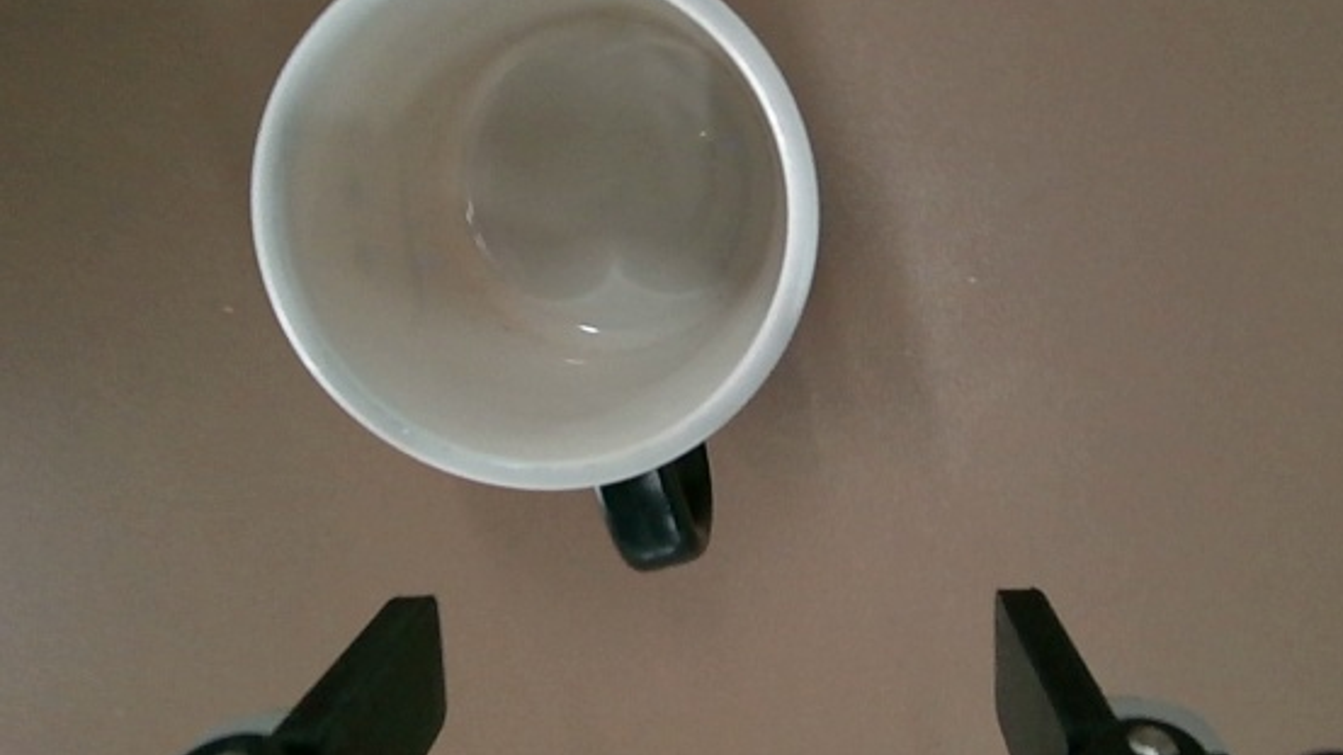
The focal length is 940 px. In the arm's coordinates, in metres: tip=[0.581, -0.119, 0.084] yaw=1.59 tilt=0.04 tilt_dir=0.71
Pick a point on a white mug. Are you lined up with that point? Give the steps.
White mug: at (537, 207)
Going straight down, the gripper lands at: (730, 435)
Offset right in the image ~ -0.049 m
Offset up in the image ~ 0.062 m
Image right, in the arm's axes = (cos(yaw), sin(yaw)) = (cos(1.59), sin(1.59)) = (-0.019, 1.000)
Image up, in the arm's axes = (-sin(yaw), cos(yaw)) = (-1.000, -0.019)
Move = offset right * image right + offset up * image up = -0.049 * (-0.019, 1.000) + 0.062 * (-1.000, -0.019) = (-0.061, -0.050) m
New position = tip + move = (0.581, -0.119) + (-0.061, -0.050) = (0.520, -0.169) m
Distance to move = sqrt((-0.061)**2 + (-0.050)**2) = 0.079 m
Lined up (within 0.02 m)? 0.079 >= 0.02, so no
